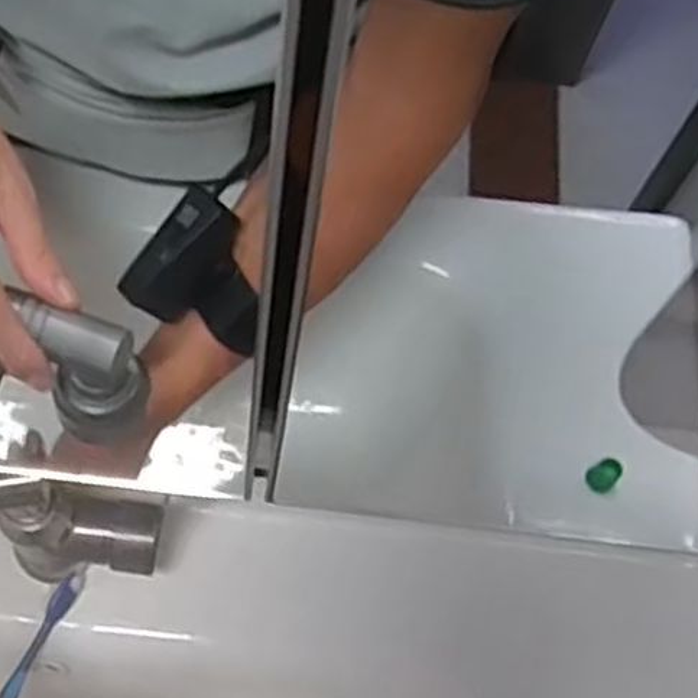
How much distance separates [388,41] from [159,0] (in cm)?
11.8

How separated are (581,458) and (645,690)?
0.143 metres

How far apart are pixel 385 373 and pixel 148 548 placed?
248mm

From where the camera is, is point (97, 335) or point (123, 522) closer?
point (97, 335)

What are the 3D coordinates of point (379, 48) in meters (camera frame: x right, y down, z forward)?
(0.014, -0.146, 0.495)

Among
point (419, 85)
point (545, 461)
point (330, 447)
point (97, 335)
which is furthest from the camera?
point (330, 447)

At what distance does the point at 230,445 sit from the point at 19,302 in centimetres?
30.9

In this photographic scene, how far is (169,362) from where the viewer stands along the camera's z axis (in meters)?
0.537

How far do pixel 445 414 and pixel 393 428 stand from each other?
4.3 cm

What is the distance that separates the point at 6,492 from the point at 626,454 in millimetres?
372

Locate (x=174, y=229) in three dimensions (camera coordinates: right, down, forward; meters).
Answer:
(-0.092, -0.063, 0.511)

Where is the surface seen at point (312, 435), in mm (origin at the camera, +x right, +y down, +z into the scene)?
(-27, 65, 725)

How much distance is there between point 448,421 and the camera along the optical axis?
67.2cm

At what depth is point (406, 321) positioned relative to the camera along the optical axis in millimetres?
694

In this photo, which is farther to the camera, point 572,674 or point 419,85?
point 572,674

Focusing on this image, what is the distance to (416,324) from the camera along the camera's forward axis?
69.0 cm

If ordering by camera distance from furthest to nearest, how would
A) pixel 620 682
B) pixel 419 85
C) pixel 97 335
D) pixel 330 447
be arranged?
pixel 330 447 → pixel 620 682 → pixel 419 85 → pixel 97 335

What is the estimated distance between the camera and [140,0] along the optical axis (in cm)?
50.1

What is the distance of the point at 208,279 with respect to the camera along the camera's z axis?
1.722ft

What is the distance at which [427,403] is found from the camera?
683mm

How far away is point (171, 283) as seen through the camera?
0.512 m

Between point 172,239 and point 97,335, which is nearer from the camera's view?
point 97,335

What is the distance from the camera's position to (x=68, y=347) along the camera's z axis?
1.413 feet
